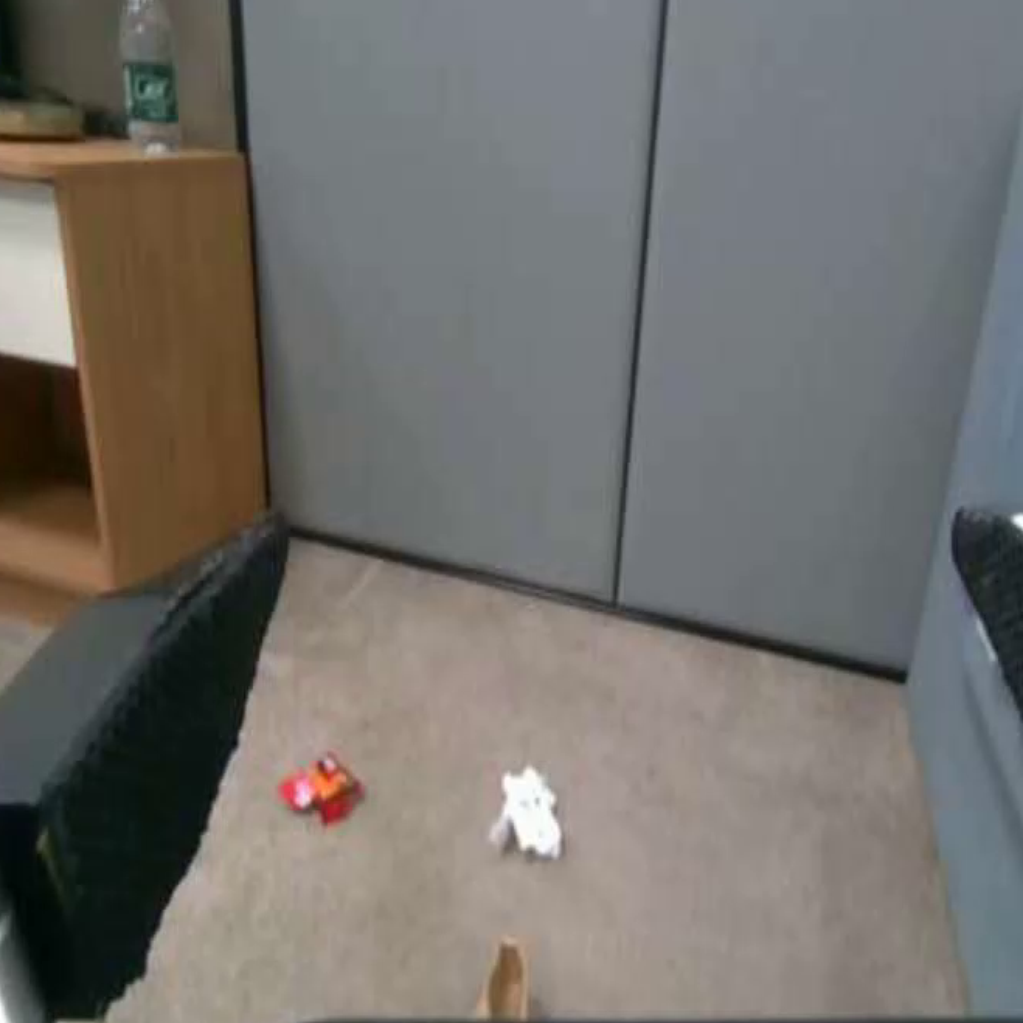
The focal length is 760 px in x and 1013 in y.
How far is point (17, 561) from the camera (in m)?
0.94
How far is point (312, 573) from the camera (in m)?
1.06
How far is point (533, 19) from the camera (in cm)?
87.7
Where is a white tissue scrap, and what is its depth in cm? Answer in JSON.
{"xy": [528, 817], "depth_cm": 71.1}
